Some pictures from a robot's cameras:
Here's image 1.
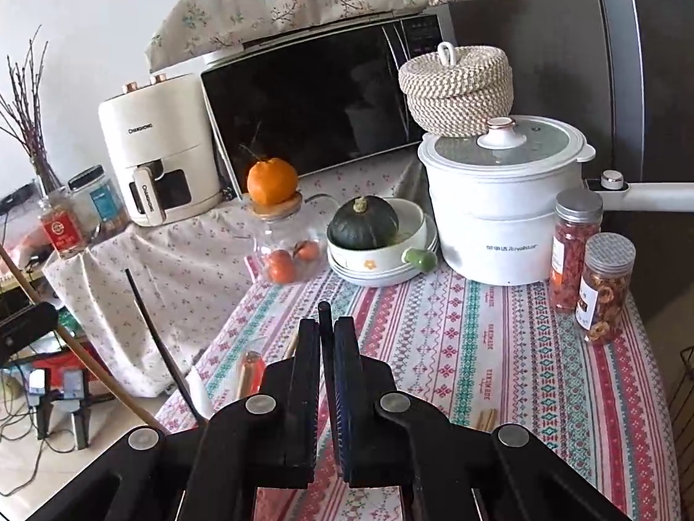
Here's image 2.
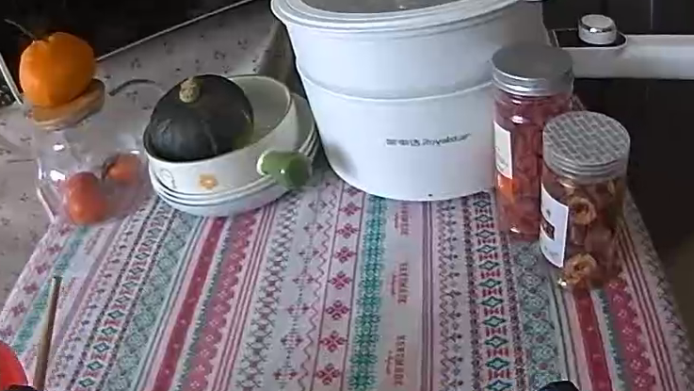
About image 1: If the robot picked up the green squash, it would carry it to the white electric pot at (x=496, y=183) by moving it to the right in the frame.
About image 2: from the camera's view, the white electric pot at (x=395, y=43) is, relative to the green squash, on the right.
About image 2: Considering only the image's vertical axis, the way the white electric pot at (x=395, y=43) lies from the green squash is up.
